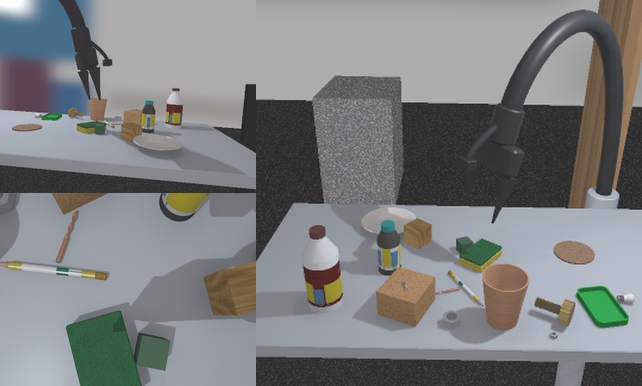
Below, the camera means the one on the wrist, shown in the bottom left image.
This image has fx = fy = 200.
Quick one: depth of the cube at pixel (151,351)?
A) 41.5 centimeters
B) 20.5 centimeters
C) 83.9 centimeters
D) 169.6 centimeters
B) 20.5 centimeters
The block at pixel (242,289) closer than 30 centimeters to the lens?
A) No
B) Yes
B) Yes
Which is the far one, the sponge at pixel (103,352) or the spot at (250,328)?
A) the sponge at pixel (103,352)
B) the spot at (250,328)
B) the spot at (250,328)
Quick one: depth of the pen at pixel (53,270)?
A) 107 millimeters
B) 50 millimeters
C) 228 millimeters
C) 228 millimeters
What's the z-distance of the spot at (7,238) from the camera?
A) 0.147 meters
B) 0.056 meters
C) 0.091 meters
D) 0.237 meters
D) 0.237 meters
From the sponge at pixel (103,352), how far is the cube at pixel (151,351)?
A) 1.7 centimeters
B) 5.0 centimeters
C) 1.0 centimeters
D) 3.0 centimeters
B) 5.0 centimeters
